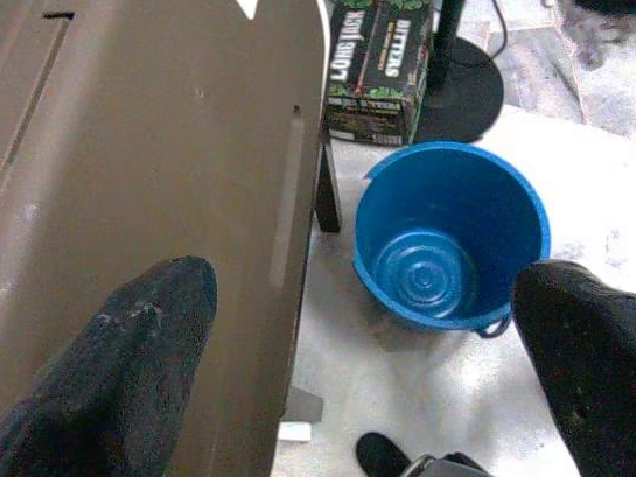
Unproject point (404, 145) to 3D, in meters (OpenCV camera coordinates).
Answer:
(0.169, -0.181, 0.927)

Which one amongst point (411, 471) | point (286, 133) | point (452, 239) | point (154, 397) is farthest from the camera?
point (452, 239)

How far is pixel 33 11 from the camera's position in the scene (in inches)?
7.01

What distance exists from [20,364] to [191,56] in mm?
141

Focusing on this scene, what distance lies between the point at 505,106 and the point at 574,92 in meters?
0.151

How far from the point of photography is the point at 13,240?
13.7 cm

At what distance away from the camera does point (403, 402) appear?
76.2 cm

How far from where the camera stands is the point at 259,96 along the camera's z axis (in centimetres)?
26.8

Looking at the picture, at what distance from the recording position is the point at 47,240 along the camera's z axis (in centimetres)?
14.4

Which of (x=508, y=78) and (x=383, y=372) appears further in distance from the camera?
(x=508, y=78)

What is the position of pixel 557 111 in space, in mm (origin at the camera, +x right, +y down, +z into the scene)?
(491, -261, 960)

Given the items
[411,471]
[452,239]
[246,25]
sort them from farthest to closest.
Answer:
[452,239]
[411,471]
[246,25]

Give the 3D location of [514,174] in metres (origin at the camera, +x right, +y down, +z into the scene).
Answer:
(0.274, -0.089, 0.655)

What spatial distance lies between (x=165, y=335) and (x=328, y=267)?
31.38 inches

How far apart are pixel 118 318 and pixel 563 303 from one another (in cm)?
7.3

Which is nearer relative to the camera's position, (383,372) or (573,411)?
(573,411)

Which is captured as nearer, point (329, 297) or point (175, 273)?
point (175, 273)

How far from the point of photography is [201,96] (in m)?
0.216

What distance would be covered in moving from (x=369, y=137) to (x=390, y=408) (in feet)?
1.663

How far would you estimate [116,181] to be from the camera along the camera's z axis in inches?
6.64

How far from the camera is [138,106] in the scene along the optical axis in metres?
0.180

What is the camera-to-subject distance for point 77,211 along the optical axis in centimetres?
15.4

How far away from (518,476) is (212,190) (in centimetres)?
70.8
